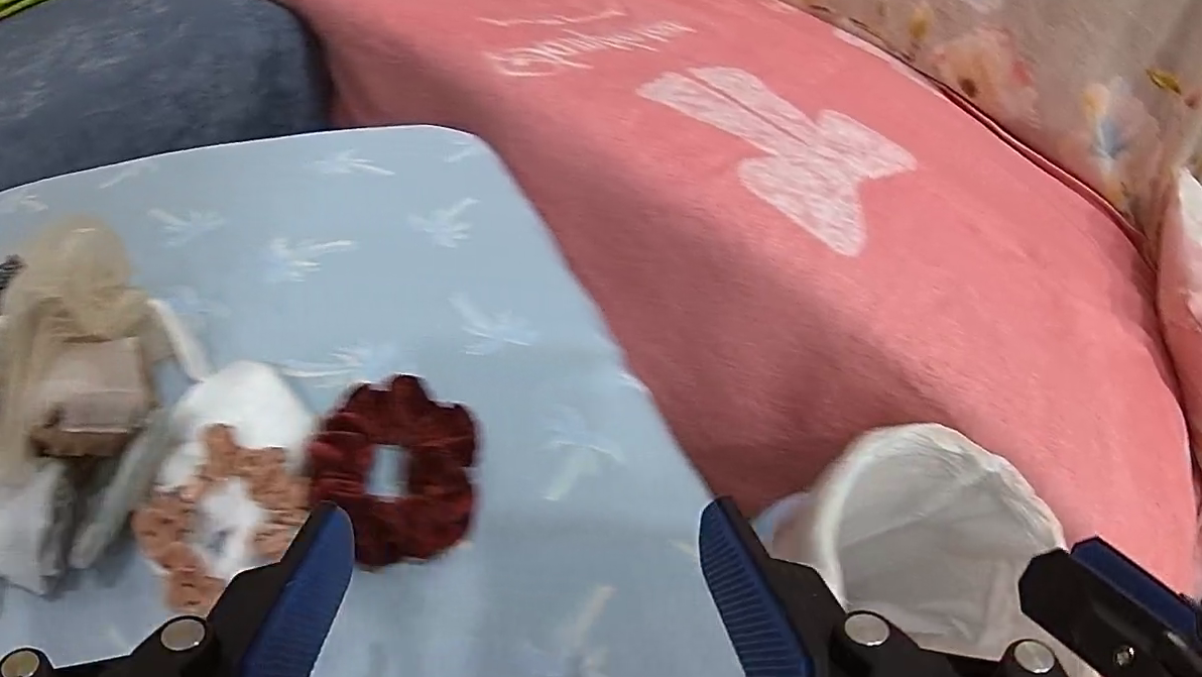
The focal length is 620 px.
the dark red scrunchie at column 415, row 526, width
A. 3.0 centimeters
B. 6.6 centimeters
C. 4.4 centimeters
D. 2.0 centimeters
B
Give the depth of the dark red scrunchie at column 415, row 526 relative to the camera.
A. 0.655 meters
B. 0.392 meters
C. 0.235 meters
C
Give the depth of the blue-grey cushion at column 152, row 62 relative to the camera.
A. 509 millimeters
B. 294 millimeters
A
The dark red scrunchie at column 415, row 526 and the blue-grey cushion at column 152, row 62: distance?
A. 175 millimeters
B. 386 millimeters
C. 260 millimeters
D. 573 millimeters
D
